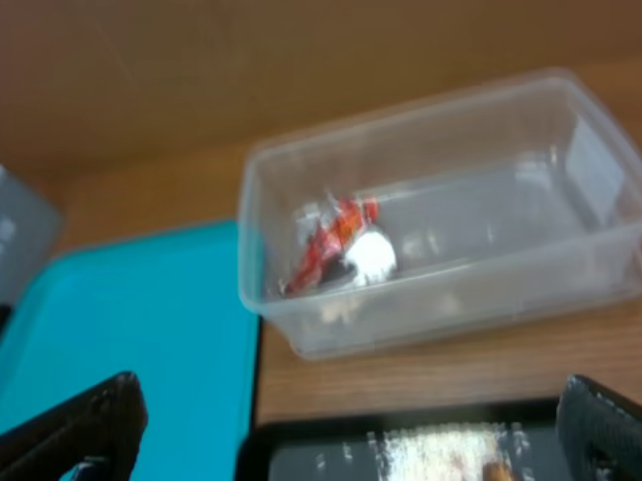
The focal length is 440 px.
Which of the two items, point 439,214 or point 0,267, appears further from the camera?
point 0,267

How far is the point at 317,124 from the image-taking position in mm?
624

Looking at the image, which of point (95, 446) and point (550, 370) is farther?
point (550, 370)

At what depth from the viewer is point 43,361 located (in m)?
0.49

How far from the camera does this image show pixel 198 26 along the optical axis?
526 mm

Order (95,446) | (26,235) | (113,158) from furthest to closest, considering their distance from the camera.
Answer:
(113,158) → (26,235) → (95,446)

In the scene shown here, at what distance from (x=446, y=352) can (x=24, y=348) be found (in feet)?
1.51

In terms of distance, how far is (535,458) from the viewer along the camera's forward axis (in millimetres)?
297

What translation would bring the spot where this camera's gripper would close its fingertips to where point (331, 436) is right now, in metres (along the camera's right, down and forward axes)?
(0.002, 0.122, 0.253)

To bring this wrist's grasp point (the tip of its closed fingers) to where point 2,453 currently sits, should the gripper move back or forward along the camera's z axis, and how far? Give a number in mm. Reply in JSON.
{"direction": "back", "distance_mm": 31}

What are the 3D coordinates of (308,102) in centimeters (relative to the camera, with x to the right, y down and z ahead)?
(-1.6, -19.3, 60.8)

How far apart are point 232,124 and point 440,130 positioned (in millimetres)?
333

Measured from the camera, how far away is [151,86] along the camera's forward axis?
59.0cm

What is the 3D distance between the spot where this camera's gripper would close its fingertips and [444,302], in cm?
26.5

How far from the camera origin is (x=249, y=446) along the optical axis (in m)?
0.33

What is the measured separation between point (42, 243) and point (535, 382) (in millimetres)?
620

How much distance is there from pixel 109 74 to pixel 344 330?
46.4 centimetres

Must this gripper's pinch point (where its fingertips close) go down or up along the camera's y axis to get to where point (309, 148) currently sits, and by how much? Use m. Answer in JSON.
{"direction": "up", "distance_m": 0.125}

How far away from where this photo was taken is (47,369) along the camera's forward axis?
0.48 metres

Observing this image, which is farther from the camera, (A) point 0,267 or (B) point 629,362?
(A) point 0,267

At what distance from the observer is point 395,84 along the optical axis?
0.58 m

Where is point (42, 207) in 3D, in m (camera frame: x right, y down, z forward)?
(-0.382, -0.045, 0.619)

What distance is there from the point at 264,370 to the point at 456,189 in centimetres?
27.7

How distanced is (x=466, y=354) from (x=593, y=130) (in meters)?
0.22

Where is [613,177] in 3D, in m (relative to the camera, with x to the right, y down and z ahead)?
(0.239, -0.052, 0.337)

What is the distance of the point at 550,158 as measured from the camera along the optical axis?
445 millimetres

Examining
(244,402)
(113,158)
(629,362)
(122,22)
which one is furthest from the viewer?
(113,158)
